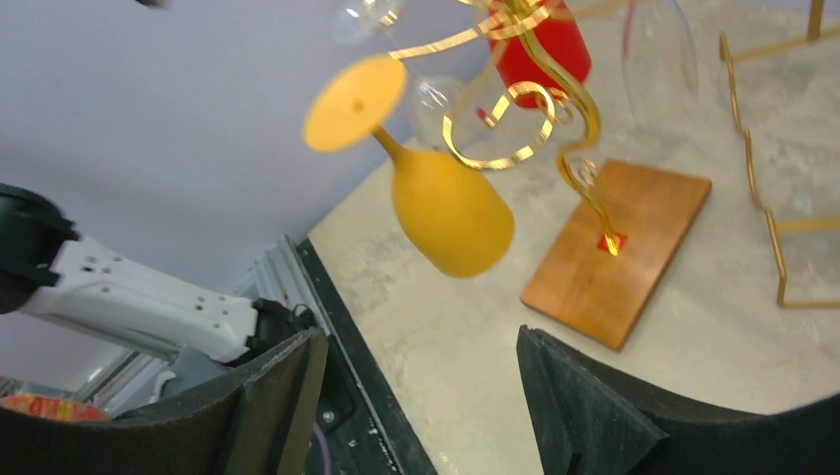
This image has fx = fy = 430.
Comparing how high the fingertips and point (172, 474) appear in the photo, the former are higher.
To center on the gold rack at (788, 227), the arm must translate right.
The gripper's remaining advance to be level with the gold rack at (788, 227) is 0.21 m.
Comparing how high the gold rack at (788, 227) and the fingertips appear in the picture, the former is higher.
